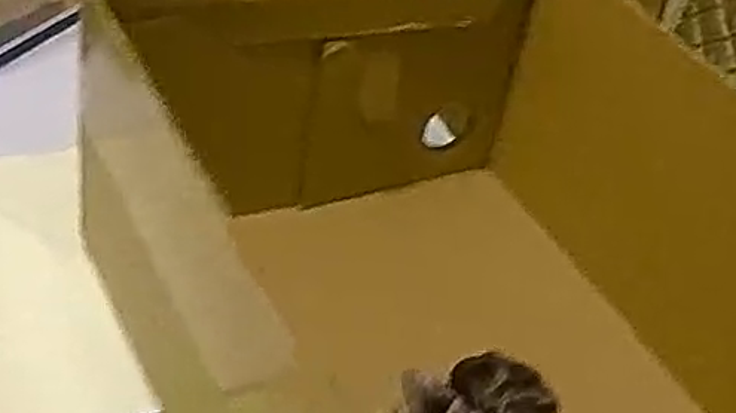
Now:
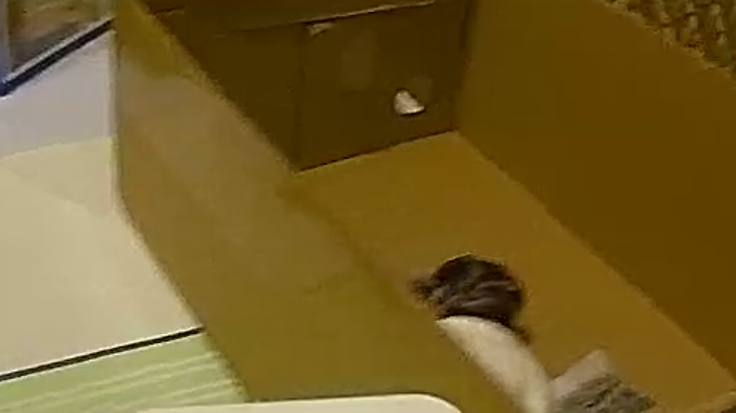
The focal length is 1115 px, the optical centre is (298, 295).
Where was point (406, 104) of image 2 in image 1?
[436, 134]
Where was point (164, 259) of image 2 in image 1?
[127, 321]
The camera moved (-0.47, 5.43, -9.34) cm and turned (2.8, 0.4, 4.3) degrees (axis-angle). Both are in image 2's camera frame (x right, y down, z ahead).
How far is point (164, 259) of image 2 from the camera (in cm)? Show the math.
In image 1: (127, 321)
Lens distortion: small
Without the rotation = (127, 321) rotated by (-2.8, -0.4, -4.3) degrees = (123, 389)
Disparity in y = 389 - 259 = 130 px
Pixels from centre = 389 - 295 = 94 px
Depth = (focal length * move down - pixels from centre * move ahead) / disparity = (1115 * 5.43 - 94 * (-9.34)) / 130 = (6054.45 - (-877.96)) / 130 = 6932.41 / 130 = 53.3 cm
